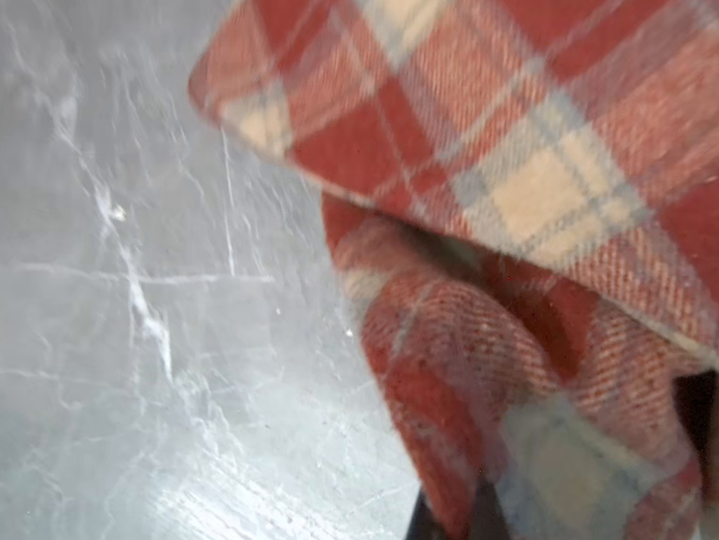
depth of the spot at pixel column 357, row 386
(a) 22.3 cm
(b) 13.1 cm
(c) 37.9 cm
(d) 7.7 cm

a

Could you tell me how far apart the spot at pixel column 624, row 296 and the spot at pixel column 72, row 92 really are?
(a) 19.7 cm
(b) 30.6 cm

b

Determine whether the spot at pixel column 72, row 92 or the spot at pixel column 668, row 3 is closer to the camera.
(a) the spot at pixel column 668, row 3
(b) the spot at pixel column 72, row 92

a

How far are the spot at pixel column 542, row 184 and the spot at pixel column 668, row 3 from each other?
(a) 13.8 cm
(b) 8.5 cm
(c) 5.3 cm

c

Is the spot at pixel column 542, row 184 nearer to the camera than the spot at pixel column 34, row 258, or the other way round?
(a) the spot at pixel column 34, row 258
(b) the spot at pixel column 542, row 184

b

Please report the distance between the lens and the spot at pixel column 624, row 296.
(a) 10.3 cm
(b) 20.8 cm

a

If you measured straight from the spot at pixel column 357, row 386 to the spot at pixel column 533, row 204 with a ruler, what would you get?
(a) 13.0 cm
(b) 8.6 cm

a

